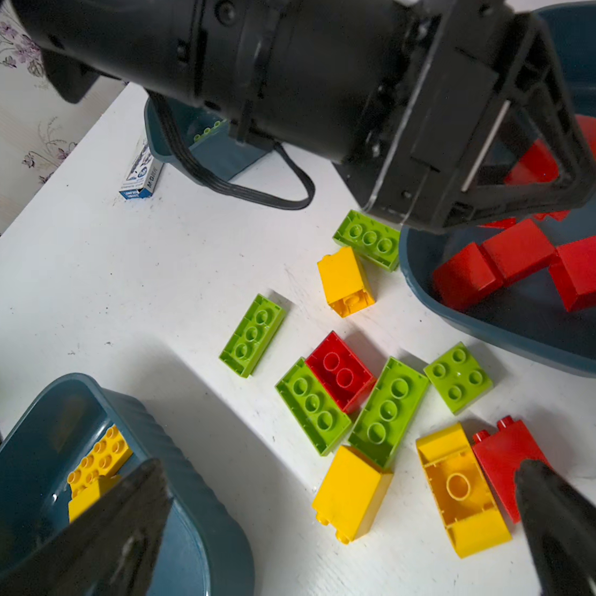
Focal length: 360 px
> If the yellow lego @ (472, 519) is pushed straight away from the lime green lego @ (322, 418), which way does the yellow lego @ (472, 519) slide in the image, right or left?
Right
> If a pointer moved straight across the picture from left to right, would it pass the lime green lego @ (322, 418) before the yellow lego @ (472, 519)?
Yes
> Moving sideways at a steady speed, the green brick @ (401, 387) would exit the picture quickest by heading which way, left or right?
Right
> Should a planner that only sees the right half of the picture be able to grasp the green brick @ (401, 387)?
Yes
